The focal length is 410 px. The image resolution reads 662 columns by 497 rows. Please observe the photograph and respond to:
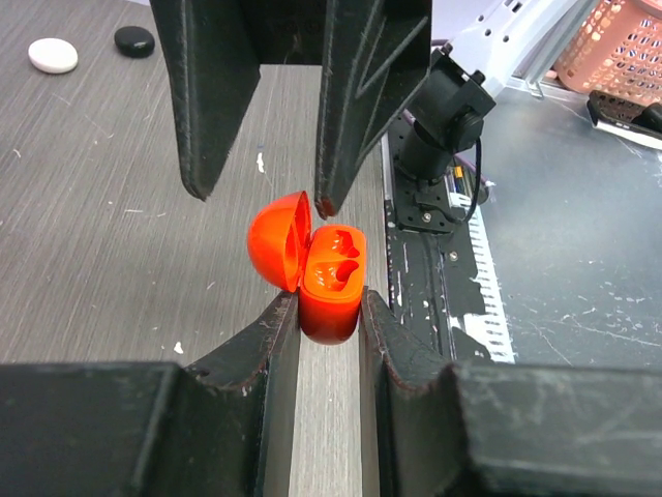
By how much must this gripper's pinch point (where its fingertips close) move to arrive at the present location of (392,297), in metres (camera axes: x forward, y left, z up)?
(0.267, -0.065, -0.032)

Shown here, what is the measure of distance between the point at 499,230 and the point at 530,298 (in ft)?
0.31

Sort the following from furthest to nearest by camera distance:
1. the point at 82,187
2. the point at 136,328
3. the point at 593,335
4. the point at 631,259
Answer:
the point at 631,259, the point at 593,335, the point at 82,187, the point at 136,328

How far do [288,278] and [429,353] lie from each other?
5.2 centimetres

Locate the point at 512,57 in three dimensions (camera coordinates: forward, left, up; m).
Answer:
(0.377, -0.170, 0.181)

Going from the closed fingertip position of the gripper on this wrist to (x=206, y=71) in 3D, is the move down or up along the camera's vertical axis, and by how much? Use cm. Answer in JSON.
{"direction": "up", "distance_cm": 7.7}

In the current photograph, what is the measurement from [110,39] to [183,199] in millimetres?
293

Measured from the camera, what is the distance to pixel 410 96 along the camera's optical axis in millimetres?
158

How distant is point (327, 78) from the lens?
0.393 ft

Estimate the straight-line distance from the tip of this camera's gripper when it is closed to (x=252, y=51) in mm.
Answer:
109

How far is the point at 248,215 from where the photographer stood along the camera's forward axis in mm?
433

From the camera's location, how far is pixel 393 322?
0.355 feet

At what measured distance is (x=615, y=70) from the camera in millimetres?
706

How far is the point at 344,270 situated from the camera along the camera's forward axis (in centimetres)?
13.7

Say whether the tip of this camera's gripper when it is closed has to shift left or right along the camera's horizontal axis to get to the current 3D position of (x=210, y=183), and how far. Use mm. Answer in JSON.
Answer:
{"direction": "left", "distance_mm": 42}

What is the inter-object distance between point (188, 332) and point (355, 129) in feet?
0.91

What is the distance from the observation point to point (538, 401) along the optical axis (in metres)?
0.03

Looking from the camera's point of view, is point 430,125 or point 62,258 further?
point 430,125

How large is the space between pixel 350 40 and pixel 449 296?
0.35 metres

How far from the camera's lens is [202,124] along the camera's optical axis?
137 millimetres

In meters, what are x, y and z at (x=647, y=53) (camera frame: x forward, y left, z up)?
(0.677, -0.532, 0.331)

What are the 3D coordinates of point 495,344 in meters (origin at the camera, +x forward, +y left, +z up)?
(0.412, -0.168, -0.096)

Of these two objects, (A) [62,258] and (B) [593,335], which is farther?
(B) [593,335]

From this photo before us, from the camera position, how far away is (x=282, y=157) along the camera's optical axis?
0.49 meters

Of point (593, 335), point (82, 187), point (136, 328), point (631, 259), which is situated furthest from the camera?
point (631, 259)

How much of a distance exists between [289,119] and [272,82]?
3.09 inches

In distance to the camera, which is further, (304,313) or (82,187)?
(82,187)
